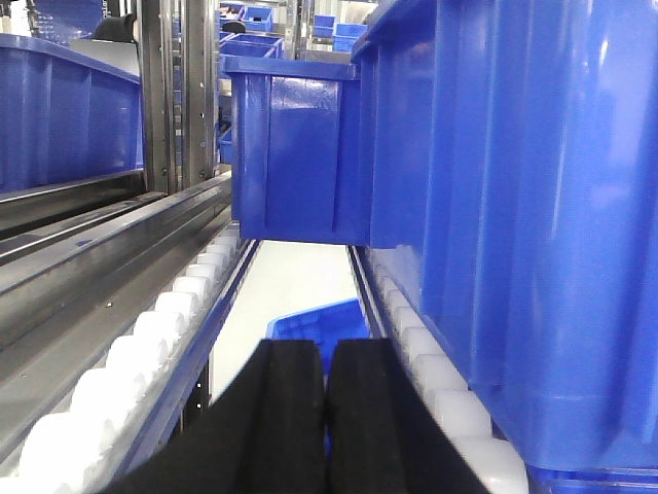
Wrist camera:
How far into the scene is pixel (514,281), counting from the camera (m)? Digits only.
0.184
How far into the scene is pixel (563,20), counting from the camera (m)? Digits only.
0.149
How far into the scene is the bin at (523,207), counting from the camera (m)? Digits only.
0.175
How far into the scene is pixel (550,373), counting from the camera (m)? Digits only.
0.168
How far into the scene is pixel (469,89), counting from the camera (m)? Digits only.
0.214
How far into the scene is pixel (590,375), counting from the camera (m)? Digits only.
0.167
